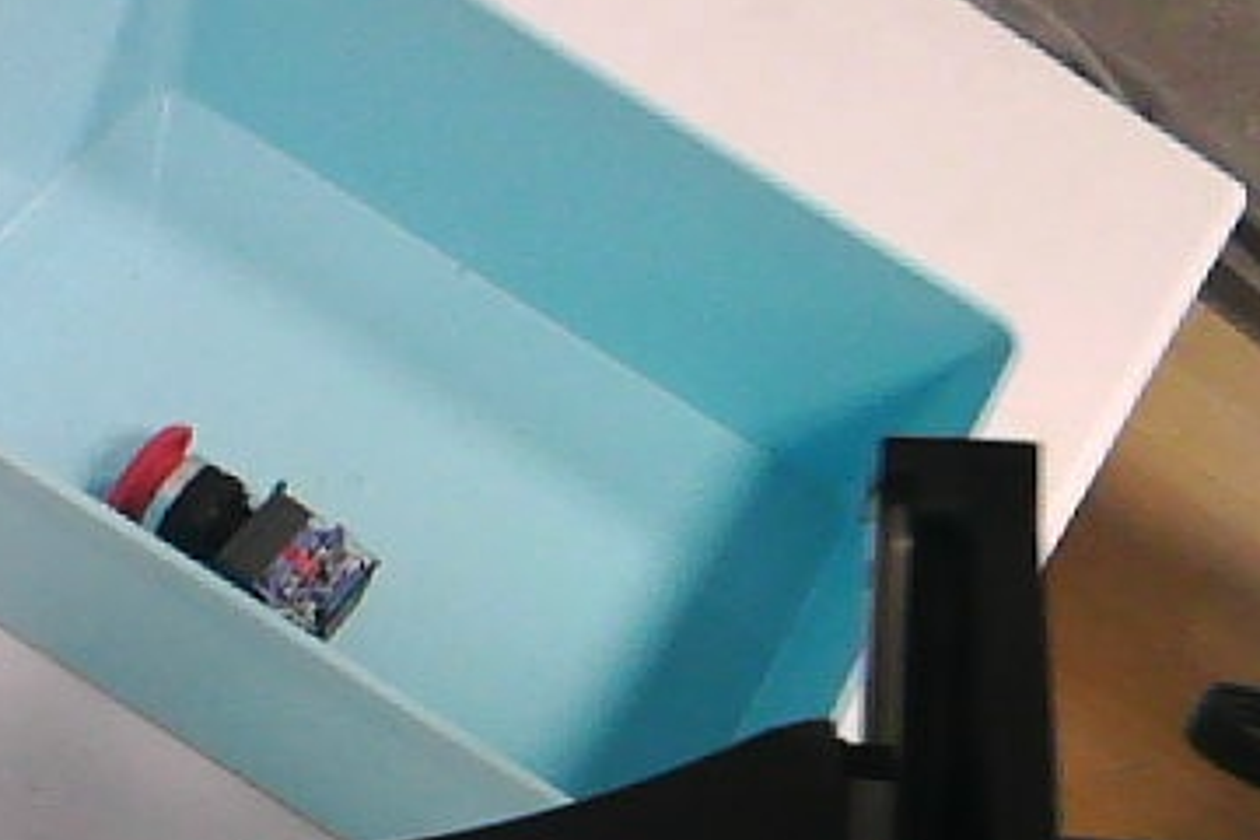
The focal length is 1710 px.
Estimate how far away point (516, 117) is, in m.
0.561
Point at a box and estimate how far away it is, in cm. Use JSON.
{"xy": [222, 169], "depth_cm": 59.9}
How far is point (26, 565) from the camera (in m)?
0.465
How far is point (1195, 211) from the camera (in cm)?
75.3
